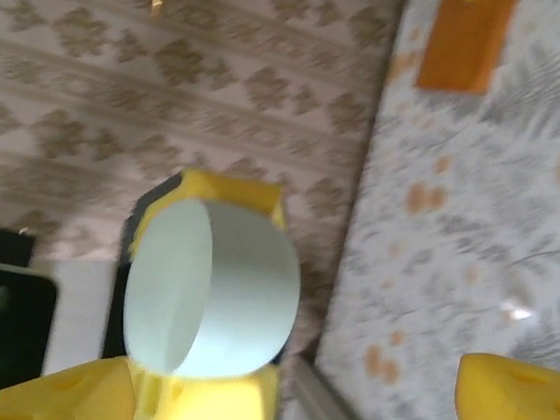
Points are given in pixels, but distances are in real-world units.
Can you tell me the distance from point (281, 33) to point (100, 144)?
31.5 centimetres

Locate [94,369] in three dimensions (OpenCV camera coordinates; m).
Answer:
(-0.033, 0.028, 0.086)

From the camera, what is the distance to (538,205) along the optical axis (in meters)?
0.393

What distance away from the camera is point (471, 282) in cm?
45.0

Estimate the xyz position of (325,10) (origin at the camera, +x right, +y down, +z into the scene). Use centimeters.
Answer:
(7.1, -31.3, 73.6)

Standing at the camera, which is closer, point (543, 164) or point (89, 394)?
point (89, 394)

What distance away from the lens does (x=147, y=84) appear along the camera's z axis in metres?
0.679

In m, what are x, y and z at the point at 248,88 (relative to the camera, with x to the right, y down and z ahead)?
(-0.048, -0.184, 0.720)

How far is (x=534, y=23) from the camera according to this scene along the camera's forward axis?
436mm

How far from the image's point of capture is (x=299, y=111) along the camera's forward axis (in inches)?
29.44

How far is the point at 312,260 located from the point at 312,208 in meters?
0.087

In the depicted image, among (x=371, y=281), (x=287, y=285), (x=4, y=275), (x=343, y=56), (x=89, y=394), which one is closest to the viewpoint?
(x=89, y=394)

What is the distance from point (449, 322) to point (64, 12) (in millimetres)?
616

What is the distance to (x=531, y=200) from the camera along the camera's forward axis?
40.1cm

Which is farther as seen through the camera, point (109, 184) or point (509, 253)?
point (109, 184)

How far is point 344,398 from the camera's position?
0.626 meters

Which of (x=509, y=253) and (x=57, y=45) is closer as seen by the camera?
(x=509, y=253)

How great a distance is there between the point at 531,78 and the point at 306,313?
1.661 feet

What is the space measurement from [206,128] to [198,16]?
0.531ft

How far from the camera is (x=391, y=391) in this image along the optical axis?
1.760ft

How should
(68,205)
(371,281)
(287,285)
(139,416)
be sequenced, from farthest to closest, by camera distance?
1. (68,205)
2. (371,281)
3. (139,416)
4. (287,285)

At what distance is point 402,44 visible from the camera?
2.213ft

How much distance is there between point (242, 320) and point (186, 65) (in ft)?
2.132
